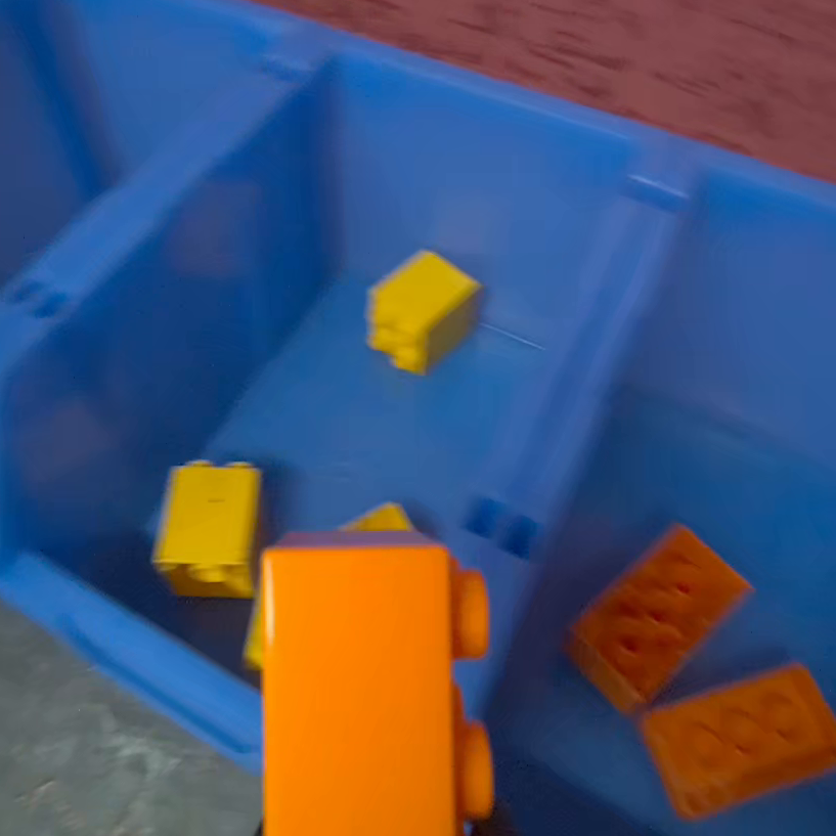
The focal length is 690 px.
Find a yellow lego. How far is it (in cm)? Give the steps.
Pixel: (426, 301)
Endpoints: (380, 351), (460, 270)
Span in the image = sqrt((460 - 380)^2 + (351 - 270)^2) = 114 px
Real span: about 5.2 cm
Distance from the camera = focal length * real span / span in the image = 690 * 5.2 / 114 = 31.5 cm
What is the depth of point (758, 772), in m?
0.230
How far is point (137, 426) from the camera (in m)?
0.268
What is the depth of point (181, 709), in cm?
21.6
